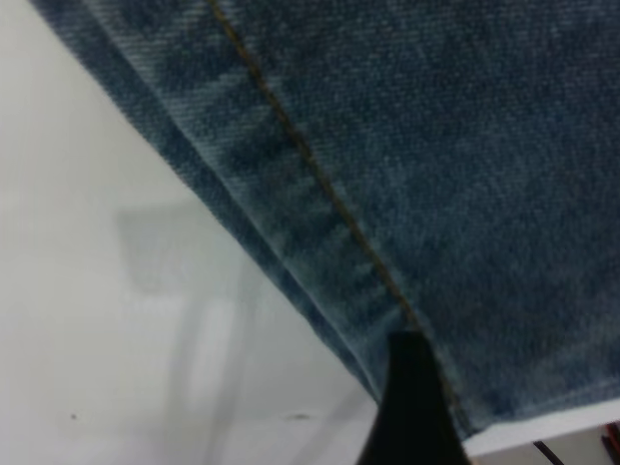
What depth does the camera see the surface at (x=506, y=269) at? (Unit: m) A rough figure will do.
0.13 meters
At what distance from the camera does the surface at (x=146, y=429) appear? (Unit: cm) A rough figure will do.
16 centimeters
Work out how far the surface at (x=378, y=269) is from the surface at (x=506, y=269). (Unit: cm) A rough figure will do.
3 centimeters
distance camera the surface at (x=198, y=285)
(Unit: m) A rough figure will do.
0.13 meters
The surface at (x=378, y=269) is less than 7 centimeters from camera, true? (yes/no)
no
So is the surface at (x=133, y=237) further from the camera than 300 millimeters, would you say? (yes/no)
no
